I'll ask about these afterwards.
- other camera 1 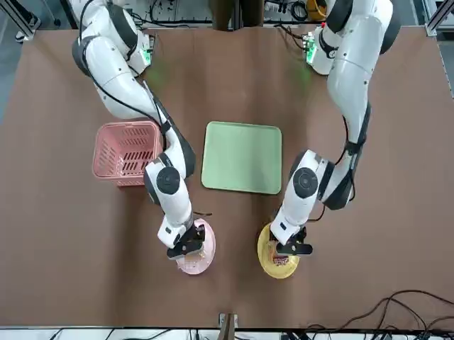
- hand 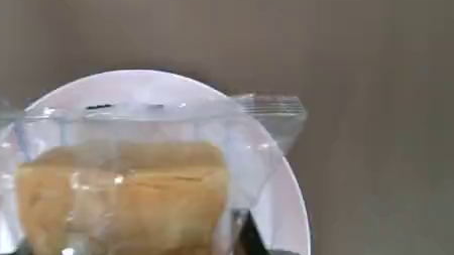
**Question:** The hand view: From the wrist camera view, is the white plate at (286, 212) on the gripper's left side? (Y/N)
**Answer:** N.

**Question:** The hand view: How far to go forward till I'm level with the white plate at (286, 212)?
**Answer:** About 5.2 cm, forward only.

